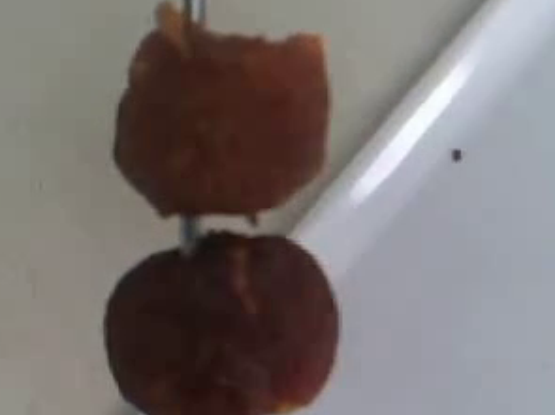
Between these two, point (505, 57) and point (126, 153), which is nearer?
point (126, 153)

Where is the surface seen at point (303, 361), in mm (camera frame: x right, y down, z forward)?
(3, 17, 105)

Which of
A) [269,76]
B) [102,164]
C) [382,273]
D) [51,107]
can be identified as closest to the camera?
[269,76]

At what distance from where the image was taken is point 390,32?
0.997 feet

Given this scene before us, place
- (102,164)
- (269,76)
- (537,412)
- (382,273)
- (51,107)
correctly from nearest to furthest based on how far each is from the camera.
(269,76) < (537,412) < (382,273) < (102,164) < (51,107)

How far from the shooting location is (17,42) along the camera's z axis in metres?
0.44

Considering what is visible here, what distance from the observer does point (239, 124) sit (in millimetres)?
99

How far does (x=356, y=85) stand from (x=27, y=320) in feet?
0.52

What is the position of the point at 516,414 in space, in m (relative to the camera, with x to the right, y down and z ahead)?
(0.057, 0.050, 0.229)

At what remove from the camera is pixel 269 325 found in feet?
0.34

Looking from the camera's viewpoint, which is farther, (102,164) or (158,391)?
(102,164)

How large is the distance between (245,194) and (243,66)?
0.01 meters

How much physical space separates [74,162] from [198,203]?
287mm

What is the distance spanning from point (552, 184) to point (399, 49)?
74mm

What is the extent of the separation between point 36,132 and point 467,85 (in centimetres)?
20.5

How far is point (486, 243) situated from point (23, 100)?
0.802ft

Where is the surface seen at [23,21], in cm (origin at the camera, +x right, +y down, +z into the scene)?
(-12.2, -9.0, 44.3)

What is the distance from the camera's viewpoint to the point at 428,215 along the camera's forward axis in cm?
26.6

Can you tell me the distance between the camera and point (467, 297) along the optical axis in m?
0.25

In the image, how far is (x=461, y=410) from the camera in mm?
237

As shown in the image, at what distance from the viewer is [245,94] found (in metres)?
0.10

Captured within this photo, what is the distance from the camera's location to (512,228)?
24.9 cm

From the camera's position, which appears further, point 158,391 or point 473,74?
point 473,74
